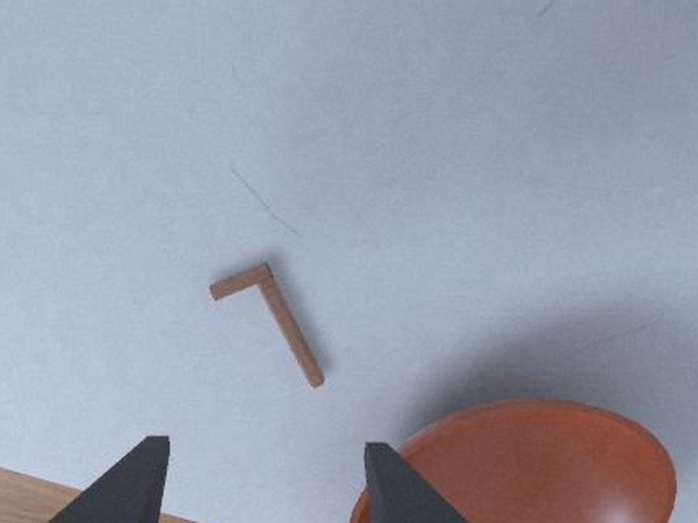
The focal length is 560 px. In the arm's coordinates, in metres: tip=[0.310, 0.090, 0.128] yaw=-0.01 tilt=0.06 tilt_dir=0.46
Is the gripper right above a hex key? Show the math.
Hex key: at (278, 311)
Spot straight below the gripper: (262, 340)
Offset right in the picture ≈ 0.005 m
Offset up in the picture ≈ 0.014 m
Picture right, in the arm's axes = (cos(yaw), sin(yaw)) = (cos(-0.01), sin(-0.01)) = (1.000, -0.010)
Picture up, in the arm's axes = (-sin(yaw), cos(yaw)) = (0.010, 1.000)
Move = offset right × picture right + offset up × picture up = 0.005 × (1.000, -0.010) + 0.014 × (0.010, 1.000) = (0.005, 0.014) m
New position = tip + move = (0.310, 0.090) + (0.005, 0.014) = (0.315, 0.104) m
Length of the move = √(0.005² + 0.014²) = 0.015 m
Lined up (within 0.02 m)? 0.015 < 0.02, so yes
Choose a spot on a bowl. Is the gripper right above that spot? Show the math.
Bowl: at (541, 489)
Spot straight below the gripper: (262, 340)
Offset right in the picture ≈ 0.111 m
Offset up in the picture ≈ -0.067 m
Picture right, in the arm's axes = (cos(yaw), sin(yaw)) = (cos(-0.01), sin(-0.01)) = (1.000, -0.010)
Picture up, in the arm's axes = (-sin(yaw), cos(yaw)) = (0.010, 1.000)
Move = offset right × picture right + offset up × picture up = 0.111 × (1.000, -0.010) + (-0.067) × (0.010, 1.000) = (0.110, -0.068) m
New position = tip + move = (0.310, 0.090) + (0.110, -0.068) = (0.420, 0.022) m
Length of the move = √(0.110² + (-0.068)²) = 0.129 m
Lined up (within 0.02 m)? 0.129 ≥ 0.02, so no
